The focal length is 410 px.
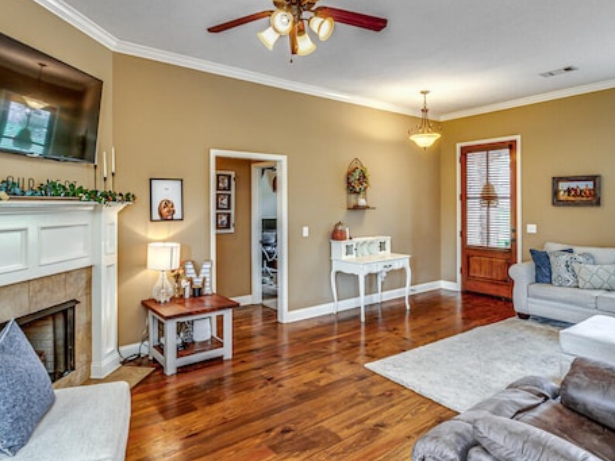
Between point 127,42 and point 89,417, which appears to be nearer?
point 89,417

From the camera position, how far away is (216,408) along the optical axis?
2956 millimetres

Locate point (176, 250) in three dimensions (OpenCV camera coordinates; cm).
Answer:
(-123, 19, 375)

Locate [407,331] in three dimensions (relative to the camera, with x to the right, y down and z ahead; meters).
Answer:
(1.15, 1.17, 4.76)

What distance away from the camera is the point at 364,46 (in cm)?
390

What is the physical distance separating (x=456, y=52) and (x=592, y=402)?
3399 millimetres

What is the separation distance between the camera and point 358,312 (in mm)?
5636

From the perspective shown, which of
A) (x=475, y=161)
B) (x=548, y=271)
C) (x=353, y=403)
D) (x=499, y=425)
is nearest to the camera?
(x=499, y=425)

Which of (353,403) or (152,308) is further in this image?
(152,308)

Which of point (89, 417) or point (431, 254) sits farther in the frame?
point (431, 254)

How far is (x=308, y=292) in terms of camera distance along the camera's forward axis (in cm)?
537

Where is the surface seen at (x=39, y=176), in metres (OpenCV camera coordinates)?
(-1.95, -0.39, 2.89)

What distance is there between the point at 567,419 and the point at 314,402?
5.57ft

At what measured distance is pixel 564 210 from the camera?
575cm

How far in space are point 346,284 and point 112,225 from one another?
3320 mm

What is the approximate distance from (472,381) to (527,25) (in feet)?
10.0

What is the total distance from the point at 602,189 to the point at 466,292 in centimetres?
244

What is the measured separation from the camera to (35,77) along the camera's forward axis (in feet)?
8.62

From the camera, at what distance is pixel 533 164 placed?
237 inches

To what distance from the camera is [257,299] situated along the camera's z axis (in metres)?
6.06

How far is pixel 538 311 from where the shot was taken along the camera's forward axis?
507 centimetres

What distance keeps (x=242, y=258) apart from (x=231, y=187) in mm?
1066

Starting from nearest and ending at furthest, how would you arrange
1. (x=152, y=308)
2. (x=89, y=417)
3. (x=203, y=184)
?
(x=89, y=417) < (x=152, y=308) < (x=203, y=184)
